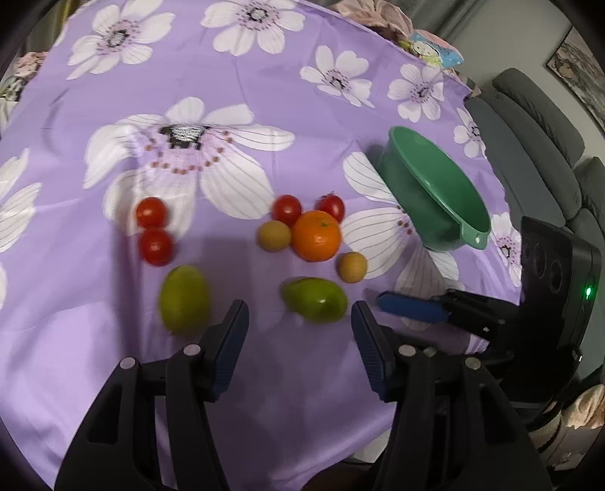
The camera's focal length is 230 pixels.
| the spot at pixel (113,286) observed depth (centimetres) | 10 |
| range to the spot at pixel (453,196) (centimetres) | 34 |
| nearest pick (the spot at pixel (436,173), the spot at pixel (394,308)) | spot at pixel (394,308) |
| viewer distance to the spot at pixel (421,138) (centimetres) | 32 |
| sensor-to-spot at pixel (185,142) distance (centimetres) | 18 |
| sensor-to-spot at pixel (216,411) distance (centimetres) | 11 |
